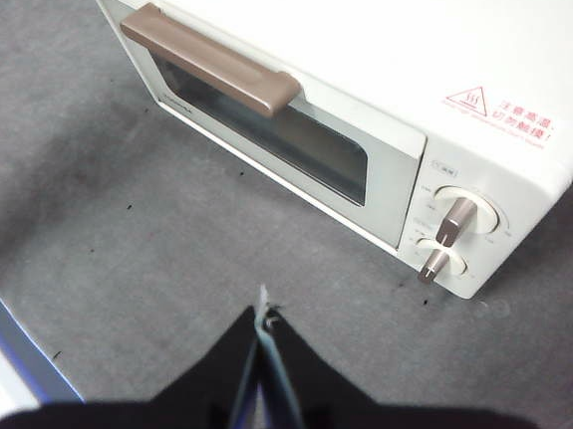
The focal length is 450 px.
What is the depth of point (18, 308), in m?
0.436
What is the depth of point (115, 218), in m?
0.461
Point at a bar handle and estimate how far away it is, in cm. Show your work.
Location: (264, 90)
Opposite edges: (199, 78), (217, 43)
Apparent size = √((217 − 199)² + (78 − 43)²) = 39 px
Real size ≈ 2.3 cm
Depth = focal length × real size ÷ apparent size = 450 × 2.3 ÷ 39 = 26.5 cm
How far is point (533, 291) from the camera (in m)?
0.371
